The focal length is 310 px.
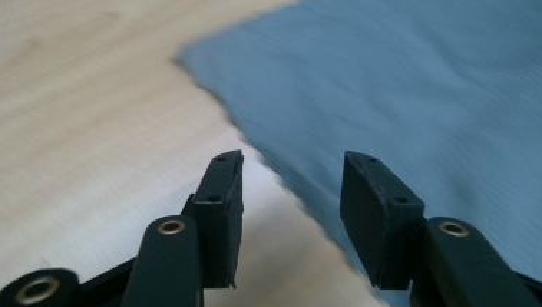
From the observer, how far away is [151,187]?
0.127 metres

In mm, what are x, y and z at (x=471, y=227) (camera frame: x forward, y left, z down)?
(68, -43, 16)

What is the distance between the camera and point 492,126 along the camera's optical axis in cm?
15.0

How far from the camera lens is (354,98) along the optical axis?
0.505 feet

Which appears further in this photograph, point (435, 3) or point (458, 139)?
point (435, 3)

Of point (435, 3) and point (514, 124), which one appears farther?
point (435, 3)

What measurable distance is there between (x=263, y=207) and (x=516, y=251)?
10.1 cm

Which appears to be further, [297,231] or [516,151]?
[516,151]

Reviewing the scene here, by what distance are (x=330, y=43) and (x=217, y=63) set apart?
2.45 inches

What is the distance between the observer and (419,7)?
0.188 metres

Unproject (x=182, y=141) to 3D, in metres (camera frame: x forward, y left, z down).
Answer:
(0.137, 0.039, -0.005)

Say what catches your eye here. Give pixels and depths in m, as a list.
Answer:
- cloth (423, 95): 0.157 m

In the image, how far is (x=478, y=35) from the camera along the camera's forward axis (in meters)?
0.180

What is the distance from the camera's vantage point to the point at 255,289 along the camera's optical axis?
0.111 metres

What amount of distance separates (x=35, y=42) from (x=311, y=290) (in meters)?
0.182

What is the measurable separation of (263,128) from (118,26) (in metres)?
0.102

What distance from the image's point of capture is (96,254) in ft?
0.370

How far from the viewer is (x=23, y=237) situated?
0.114 metres
